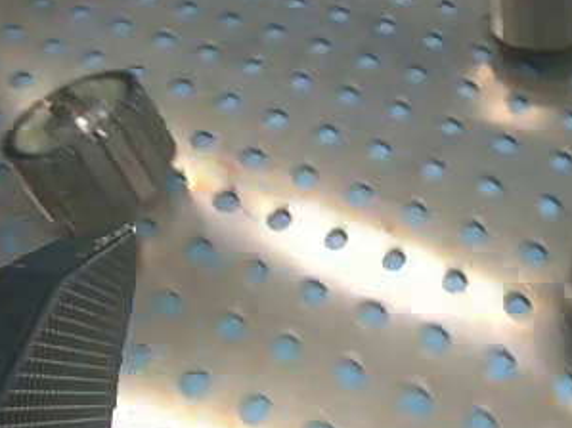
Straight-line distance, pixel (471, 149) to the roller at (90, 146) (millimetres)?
116 mm
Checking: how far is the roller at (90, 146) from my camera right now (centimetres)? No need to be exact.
21 cm
